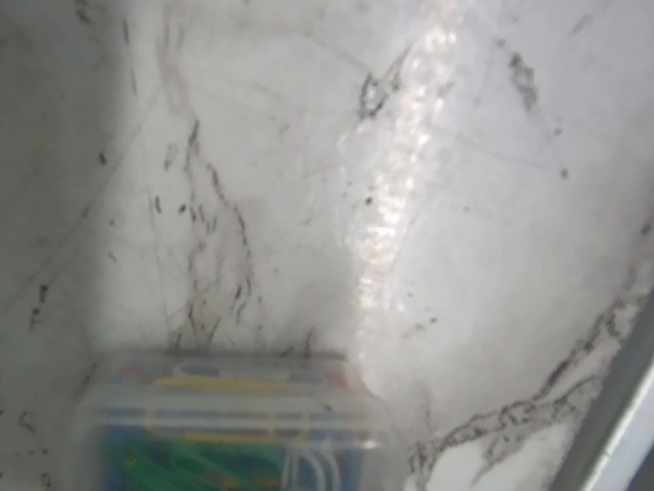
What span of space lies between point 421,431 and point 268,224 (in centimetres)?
5.2

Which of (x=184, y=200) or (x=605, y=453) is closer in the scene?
(x=184, y=200)

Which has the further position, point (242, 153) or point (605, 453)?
point (605, 453)

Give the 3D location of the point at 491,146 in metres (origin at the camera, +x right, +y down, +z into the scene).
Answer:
(0.025, -0.015, 0.085)

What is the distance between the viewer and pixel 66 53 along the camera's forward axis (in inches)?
2.54

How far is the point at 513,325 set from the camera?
9.8cm

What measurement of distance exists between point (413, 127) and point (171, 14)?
0.133 feet

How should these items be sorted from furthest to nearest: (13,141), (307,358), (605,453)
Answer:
(605,453) > (307,358) > (13,141)

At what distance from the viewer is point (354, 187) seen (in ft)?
0.268

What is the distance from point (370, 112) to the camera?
78 millimetres

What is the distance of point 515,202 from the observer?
0.293ft

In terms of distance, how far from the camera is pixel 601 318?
10.1cm

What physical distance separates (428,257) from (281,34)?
0.141 feet

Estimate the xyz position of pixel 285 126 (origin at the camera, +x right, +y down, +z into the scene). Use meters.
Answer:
(-0.007, -0.017, 0.076)

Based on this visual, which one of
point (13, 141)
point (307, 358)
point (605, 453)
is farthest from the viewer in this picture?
point (605, 453)

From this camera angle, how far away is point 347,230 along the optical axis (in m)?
0.084

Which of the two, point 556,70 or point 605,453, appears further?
point 605,453

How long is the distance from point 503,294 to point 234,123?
0.057 m

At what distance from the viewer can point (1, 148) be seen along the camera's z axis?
6.6 cm

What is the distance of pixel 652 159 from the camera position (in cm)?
9.2

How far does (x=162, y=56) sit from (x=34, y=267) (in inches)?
1.56

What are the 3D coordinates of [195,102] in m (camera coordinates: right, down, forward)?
(-0.020, -0.021, 0.071)
